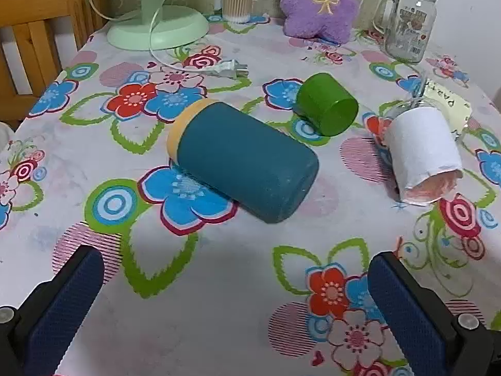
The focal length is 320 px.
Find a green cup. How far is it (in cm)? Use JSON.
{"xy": [323, 101], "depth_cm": 29.7}
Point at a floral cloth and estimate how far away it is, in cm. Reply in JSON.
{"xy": [232, 339], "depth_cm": 17.6}
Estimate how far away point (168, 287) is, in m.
0.200
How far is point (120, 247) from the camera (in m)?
0.218
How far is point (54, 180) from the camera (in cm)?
25.9
